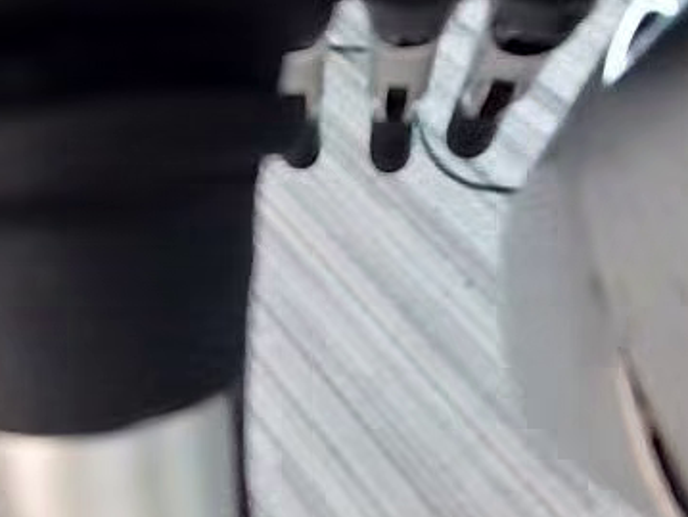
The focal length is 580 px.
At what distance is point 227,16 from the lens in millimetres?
49

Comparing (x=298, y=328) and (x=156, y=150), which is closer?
(x=156, y=150)

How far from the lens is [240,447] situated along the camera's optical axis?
7.3cm

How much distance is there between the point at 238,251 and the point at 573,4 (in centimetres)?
5.8

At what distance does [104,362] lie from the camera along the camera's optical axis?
0.187 feet

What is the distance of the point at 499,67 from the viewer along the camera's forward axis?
0.373ft

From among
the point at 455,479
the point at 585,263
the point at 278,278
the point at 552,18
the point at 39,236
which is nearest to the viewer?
the point at 39,236

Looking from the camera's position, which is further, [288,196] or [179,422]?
[288,196]

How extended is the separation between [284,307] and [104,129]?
63.9cm

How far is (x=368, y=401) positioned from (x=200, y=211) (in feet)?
1.939

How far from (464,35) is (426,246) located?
0.235 m

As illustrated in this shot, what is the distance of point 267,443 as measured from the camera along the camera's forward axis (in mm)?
660

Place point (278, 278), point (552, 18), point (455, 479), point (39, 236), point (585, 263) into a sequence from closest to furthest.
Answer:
point (39, 236)
point (552, 18)
point (585, 263)
point (455, 479)
point (278, 278)

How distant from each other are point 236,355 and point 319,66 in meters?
0.064

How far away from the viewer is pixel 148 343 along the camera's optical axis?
0.058 m

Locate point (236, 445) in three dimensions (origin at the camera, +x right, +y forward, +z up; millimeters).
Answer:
(-14, 70, -24)

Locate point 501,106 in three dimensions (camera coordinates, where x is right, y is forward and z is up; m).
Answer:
(0.035, 0.136, 0.034)

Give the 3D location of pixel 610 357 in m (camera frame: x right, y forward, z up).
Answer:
(0.079, 0.176, -0.030)

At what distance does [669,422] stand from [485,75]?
0.334 ft

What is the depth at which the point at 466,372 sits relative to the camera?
23.24 inches

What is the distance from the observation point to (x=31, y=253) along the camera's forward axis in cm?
5.0

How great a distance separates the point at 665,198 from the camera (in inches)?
4.94

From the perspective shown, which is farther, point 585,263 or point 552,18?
point 585,263
